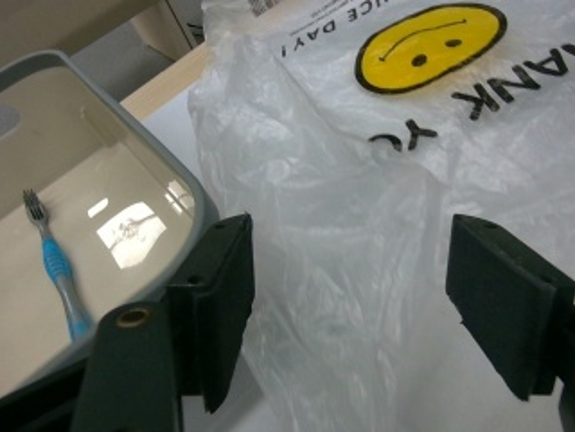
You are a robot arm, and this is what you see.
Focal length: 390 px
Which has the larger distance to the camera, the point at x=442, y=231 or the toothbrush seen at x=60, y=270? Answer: toothbrush seen at x=60, y=270
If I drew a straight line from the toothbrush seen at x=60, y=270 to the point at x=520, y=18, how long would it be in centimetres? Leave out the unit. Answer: 38.8
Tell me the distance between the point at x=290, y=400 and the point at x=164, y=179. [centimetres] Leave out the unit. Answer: 16.5
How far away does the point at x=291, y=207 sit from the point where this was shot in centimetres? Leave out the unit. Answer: 25.9
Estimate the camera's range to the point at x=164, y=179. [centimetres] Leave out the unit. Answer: 27.4
